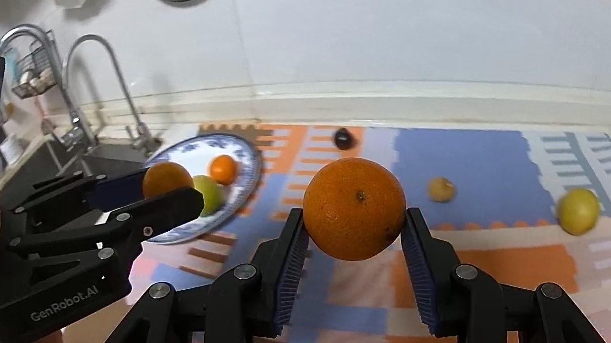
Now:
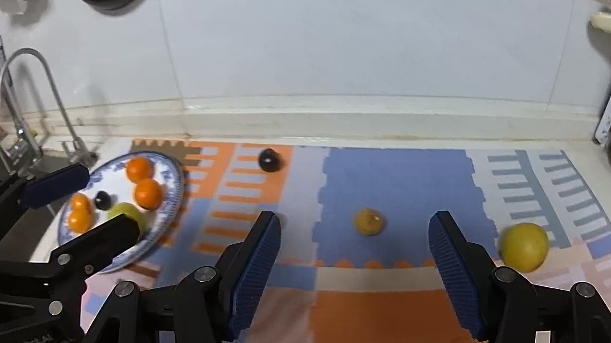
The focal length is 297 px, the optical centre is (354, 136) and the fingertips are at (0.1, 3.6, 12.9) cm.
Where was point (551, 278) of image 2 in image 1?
[600, 243]
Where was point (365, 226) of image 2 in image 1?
[439, 191]
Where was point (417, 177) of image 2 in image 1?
[480, 153]
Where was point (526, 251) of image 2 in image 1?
[581, 213]
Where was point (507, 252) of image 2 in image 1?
[564, 216]
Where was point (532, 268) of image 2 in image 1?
[586, 229]
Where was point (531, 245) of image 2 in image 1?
[586, 208]
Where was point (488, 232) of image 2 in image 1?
[544, 202]
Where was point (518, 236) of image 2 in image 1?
[573, 202]
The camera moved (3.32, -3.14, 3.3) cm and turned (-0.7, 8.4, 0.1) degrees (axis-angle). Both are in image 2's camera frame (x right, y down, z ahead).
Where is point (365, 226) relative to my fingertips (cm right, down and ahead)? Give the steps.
Same point in image 1: (439, 191)
Lens distortion: small
Without the rotation = (439, 191) rotated by (0.7, -8.4, -0.1) degrees = (393, 186)
Disparity in y = 186 − 226 = -40 px
Pixels from centre = 186 − 136 = 50 px
Depth = (focal length × move down − pixels from centre × move ahead) / disparity = (297 × (-3.14) − 50 × 3.3) / (-40) = (-932.58 − 165) / (-40) = -1097.58 / (-40) = 27.4 cm
Right of the camera ≈ 1.0 cm
Down from the camera ≈ 8.6 cm
Offset = (right, down, depth) − fingertips = (1.0, 8.6, 27.4) − (0.1, 3.6, 12.9) = (0.9, 5.0, 14.5) cm
Between the fingers? no
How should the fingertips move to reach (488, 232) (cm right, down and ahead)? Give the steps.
Same point in image 1: (544, 202)
Lens distortion: significant, but it mostly cancels in the depth
Without the rotation = (544, 202) rotated by (0.7, -8.4, -0.1) degrees = (487, 193)
Disparity in y = 193 − 232 = -39 px
Pixels from centre = 193 − 136 = 57 px
Depth = (focal length × move down − pixels from centre × move ahead) / disparity = (297 × (-3.14) − 57 × 3.3) / (-39) = (-932.58 − 188.1) / (-39) = -1120.68 / (-39) = 28.7 cm
Right of the camera ≈ 14.5 cm
Down from the camera ≈ 10.5 cm
Offset = (right, down, depth) − fingertips = (14.5, 10.5, 28.7) − (0.1, 3.6, 12.9) = (14.4, 6.9, 15.8) cm
Between the fingers? no
